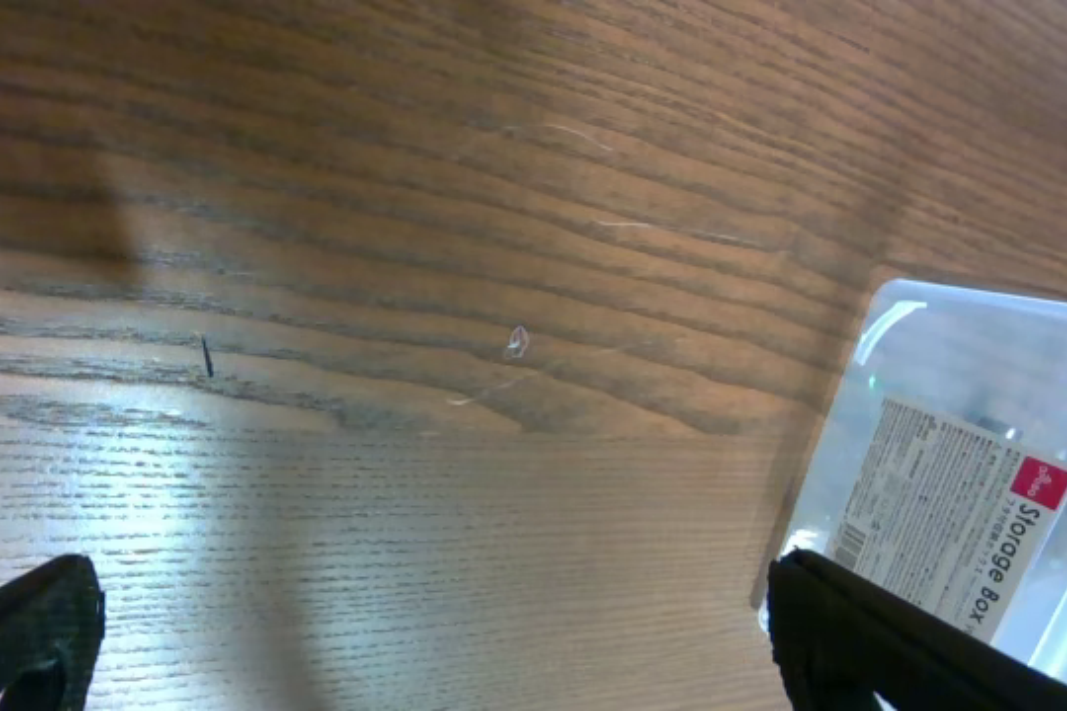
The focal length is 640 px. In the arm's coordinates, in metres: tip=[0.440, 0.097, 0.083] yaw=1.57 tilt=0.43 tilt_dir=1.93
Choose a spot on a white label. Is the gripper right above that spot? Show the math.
White label: pixel (957, 496)
Going straight down, the gripper lands at: (325, 383)
Offset right in the picture ~ 0.186 m
Offset up in the picture ~ -0.042 m
Picture right, in the arm's axes = (cos(yaw), sin(yaw)) = (cos(1.57), sin(1.57)) = (0.001, 1.000)
Picture up, in the arm's axes = (-sin(yaw), cos(yaw)) = (-1.000, 0.001)
Move = offset right * picture right + offset up * picture up = 0.186 * (0.001, 1.000) + (-0.042) * (-1.000, 0.001) = (0.042, 0.186) m
Goal = tip + move = (0.440, 0.097) + (0.042, 0.186) = (0.482, 0.283) m
Distance to move = sqrt(0.042**2 + 0.186**2) = 0.191 m
Lined up (within 0.02 m)? 0.191 >= 0.02, so no
